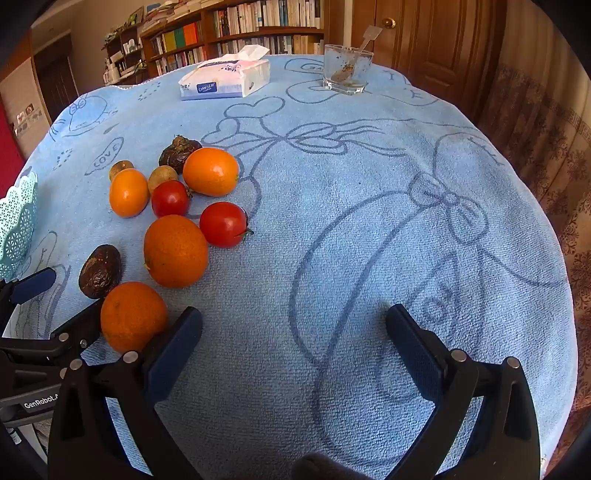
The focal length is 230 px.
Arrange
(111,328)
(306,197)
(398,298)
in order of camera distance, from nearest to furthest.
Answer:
1. (111,328)
2. (398,298)
3. (306,197)

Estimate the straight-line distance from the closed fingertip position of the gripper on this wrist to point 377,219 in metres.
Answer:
0.076

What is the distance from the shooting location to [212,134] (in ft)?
0.699

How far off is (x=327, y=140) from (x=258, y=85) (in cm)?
18.5

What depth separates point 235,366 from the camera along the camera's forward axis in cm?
9.4

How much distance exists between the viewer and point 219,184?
143 mm

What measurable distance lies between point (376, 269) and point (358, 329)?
0.037 m

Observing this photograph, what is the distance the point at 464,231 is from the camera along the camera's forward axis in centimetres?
12.7

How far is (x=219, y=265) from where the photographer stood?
0.415ft

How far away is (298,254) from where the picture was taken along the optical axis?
13.0 cm

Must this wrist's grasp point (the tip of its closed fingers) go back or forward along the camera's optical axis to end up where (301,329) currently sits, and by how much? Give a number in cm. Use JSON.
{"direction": "back", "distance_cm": 2.4}

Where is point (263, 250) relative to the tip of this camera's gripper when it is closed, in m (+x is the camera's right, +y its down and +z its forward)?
(-0.018, -0.032, 0.002)

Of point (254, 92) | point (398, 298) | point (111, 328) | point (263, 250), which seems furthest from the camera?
point (254, 92)

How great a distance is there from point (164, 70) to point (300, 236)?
2160 mm

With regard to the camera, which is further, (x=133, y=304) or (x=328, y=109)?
(x=328, y=109)

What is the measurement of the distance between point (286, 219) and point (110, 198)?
143mm

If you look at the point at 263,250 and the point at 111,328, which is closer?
the point at 111,328

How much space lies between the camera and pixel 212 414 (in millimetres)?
78

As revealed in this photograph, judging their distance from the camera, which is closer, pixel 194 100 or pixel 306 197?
pixel 306 197

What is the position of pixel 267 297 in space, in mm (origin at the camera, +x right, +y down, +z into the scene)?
(-13, 28, 115)

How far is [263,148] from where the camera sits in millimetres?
190

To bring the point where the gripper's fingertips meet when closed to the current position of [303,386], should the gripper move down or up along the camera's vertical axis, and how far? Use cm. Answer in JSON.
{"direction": "down", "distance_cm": 2.9}

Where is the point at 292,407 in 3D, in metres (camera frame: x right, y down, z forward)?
(0.000, 0.073, 0.082)

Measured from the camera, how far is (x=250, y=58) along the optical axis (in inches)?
10.18

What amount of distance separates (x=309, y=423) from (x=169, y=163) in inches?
7.97

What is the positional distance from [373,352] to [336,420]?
38 mm

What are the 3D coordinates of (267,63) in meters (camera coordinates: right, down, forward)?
(-0.041, -0.289, 0.279)
